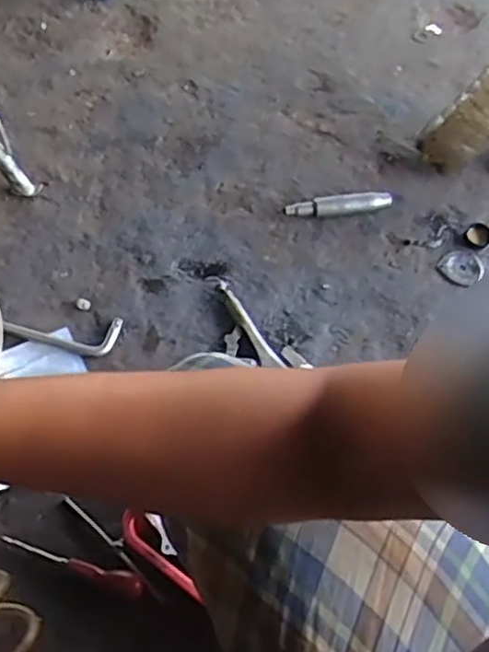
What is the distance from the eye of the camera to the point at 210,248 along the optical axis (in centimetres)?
105.4

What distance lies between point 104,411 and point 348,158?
0.884m

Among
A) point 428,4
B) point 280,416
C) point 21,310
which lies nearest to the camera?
point 280,416

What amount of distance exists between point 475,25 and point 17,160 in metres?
0.949

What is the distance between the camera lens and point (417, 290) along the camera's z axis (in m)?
1.038

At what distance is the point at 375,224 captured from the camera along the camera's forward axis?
3.560ft

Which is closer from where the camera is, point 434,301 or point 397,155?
point 434,301

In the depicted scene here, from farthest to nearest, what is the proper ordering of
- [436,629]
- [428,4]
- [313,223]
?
[428,4], [313,223], [436,629]

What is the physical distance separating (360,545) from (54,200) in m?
0.807

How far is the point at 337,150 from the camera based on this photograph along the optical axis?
1.170 m

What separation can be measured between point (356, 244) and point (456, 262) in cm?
15.4

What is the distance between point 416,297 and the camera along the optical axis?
1029mm

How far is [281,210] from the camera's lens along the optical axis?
1089 millimetres

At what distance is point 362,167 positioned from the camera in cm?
114.4

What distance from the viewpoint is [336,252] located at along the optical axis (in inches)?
41.51

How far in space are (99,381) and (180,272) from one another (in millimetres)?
654

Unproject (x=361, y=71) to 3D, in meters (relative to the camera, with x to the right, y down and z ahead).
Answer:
(0.217, -0.475, 1.274)

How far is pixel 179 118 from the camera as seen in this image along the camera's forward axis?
1.197m

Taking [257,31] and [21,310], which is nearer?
[21,310]

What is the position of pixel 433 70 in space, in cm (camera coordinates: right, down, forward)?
(35.7, -48.4, 129.7)

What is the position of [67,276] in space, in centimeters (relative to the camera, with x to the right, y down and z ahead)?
(-26.6, -7.4, 101.2)

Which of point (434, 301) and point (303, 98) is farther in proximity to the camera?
point (303, 98)

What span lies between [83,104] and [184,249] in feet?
1.203
